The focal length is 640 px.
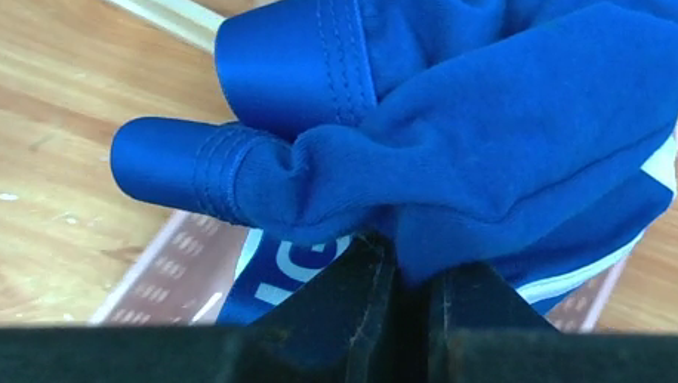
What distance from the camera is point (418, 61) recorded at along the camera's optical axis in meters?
0.116

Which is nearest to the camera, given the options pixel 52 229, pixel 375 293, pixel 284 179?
pixel 375 293

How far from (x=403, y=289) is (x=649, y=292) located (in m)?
0.379

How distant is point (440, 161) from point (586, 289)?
0.275 metres

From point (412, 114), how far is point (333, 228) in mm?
24

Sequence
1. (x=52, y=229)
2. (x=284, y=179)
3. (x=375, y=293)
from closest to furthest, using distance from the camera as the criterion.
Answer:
(x=375, y=293) → (x=284, y=179) → (x=52, y=229)

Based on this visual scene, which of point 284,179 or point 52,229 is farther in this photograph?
point 52,229

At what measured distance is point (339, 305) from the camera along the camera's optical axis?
3.48 inches

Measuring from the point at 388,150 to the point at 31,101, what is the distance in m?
0.371

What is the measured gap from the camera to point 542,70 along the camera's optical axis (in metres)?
0.104

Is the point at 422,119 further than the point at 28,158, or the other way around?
the point at 28,158

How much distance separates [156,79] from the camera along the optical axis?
16.83 inches

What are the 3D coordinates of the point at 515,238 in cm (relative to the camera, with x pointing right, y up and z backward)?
(3.0, -0.8, -10.5)

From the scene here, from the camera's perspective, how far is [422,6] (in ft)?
0.380

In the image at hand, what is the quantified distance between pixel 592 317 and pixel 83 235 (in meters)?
0.295

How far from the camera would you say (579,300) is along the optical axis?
34.5 centimetres

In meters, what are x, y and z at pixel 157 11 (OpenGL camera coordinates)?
(-0.109, 0.111, -0.404)

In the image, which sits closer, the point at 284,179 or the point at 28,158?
the point at 284,179

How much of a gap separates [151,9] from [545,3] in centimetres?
33.8

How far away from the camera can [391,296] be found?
0.094 metres

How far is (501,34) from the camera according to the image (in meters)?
0.121

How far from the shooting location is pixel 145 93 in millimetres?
425

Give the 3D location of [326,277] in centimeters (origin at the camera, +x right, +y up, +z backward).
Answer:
(-0.1, -1.3, -10.0)
